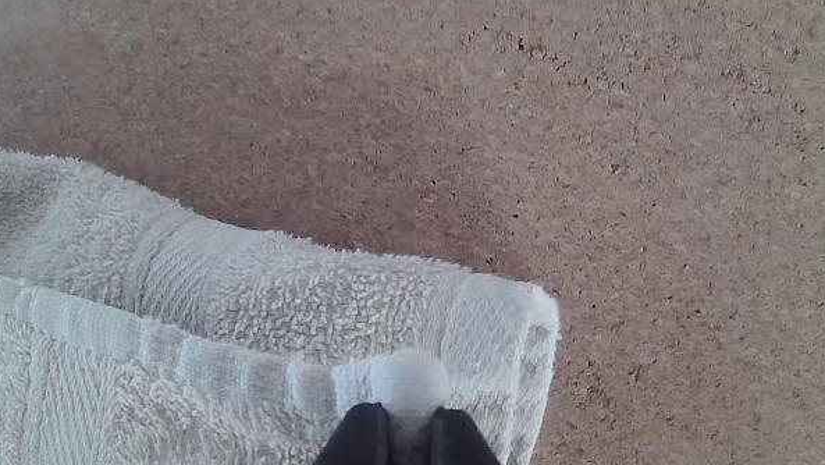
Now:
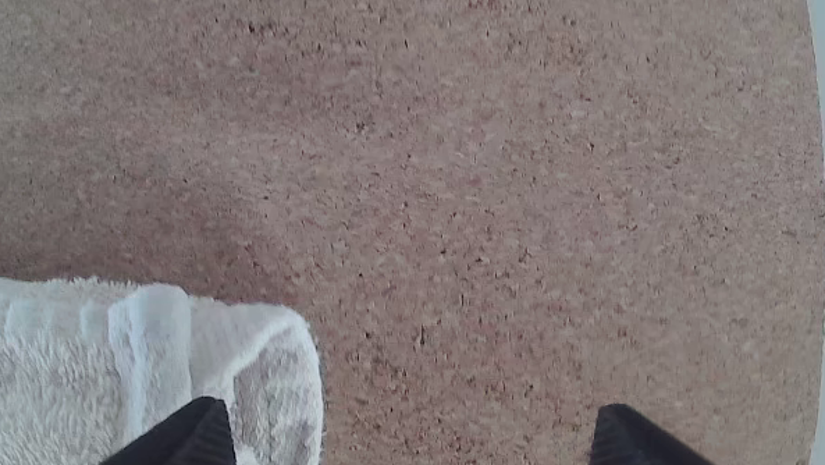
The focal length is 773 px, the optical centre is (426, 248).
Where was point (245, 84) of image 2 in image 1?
[512, 104]
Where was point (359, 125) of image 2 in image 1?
[617, 170]
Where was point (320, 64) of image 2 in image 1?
[588, 104]
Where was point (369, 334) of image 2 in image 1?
[591, 363]
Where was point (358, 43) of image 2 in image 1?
[625, 93]
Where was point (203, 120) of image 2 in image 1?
[464, 129]
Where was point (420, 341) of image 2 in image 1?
[635, 377]
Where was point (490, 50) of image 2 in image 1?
[738, 128]
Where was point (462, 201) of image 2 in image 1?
[695, 258]
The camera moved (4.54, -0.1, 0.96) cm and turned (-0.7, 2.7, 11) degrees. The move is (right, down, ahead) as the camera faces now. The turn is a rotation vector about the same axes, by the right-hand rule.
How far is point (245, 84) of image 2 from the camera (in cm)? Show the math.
Same point in image 1: (512, 104)
Lens distortion: too large to triangulate
Estimated depth ≈ 16.5 cm
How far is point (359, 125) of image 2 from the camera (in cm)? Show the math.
Same point in image 1: (617, 170)
Lens distortion: small
Without the rotation = (617, 170) rotated by (0.7, -2.7, -11) degrees = (560, 130)
Shift in x = 560 - 359 = 201 px
Pixels from centre = 560 - 426 = 134 px
Depth = (focal length * move right - pixels from centre * move ahead) / shift = (773 * 4.54 - 134 * 0.96) / 201 = (3509.42 - 128.64) / 201 = 3380.78 / 201 = 16.8 cm
